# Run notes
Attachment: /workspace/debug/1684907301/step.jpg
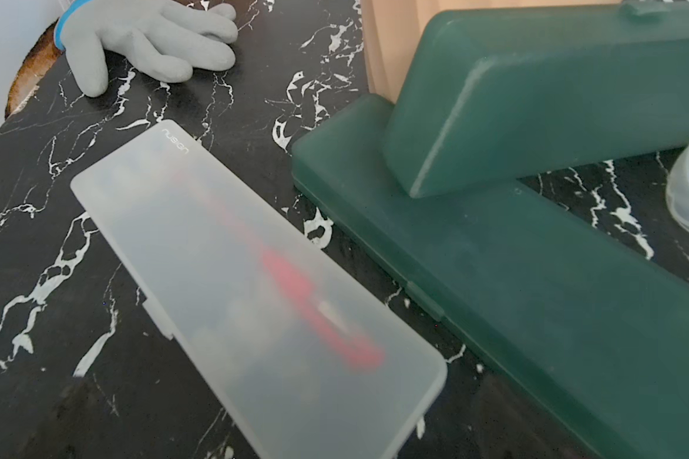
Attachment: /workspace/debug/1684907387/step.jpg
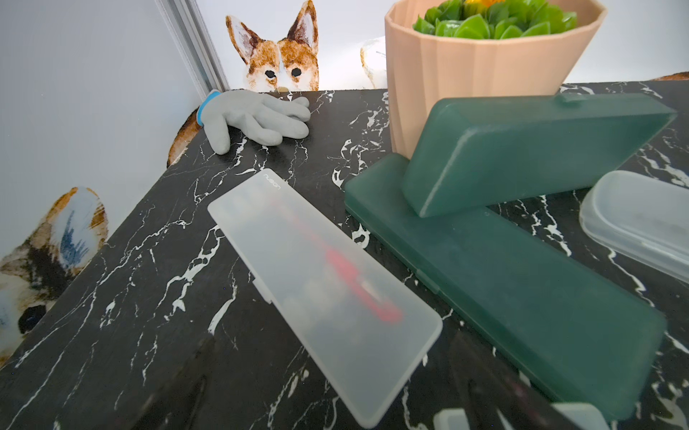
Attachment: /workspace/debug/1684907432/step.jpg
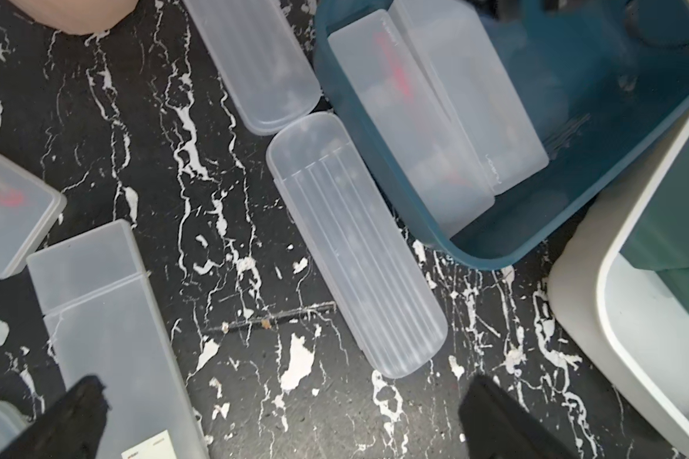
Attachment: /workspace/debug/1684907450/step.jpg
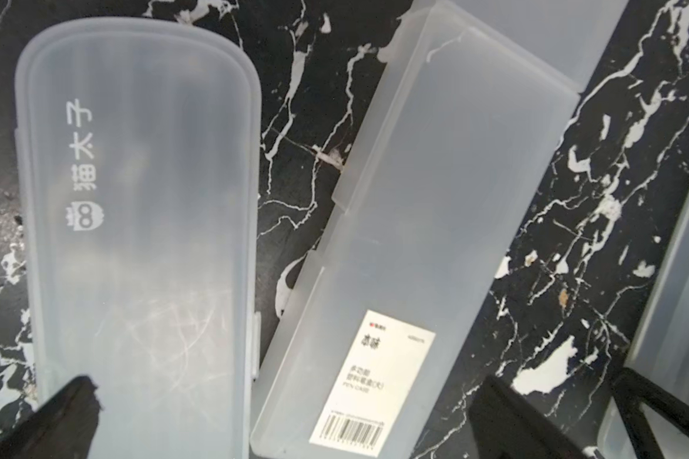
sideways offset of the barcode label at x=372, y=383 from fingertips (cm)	right by 3
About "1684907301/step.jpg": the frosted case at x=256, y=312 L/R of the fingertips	left
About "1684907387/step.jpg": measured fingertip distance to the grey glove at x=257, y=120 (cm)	29
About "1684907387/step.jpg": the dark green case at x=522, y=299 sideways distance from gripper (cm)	right by 11
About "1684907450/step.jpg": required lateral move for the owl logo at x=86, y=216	left
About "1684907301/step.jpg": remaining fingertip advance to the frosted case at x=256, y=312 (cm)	6
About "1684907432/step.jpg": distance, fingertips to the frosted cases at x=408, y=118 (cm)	29
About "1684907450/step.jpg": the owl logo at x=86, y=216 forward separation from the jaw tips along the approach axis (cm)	5
